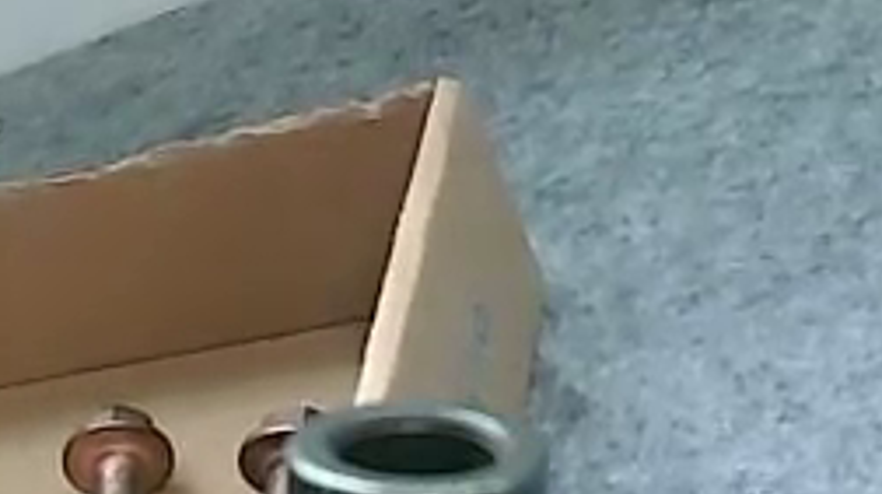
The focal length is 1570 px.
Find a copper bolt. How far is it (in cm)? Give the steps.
Pixel: (120, 460)
Endpoints: (81, 492), (165, 440)
Size in pixels = sqrt((165 - 81)**2 + (492 - 440)**2) = 99 px
Physical size ~ 1.8 cm
Distance from the camera = focal length * physical size / size in pixels = 1570 * 1.8 / 99 = 28.5 cm
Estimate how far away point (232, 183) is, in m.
0.308
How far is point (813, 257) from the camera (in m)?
0.296
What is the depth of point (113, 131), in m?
0.429
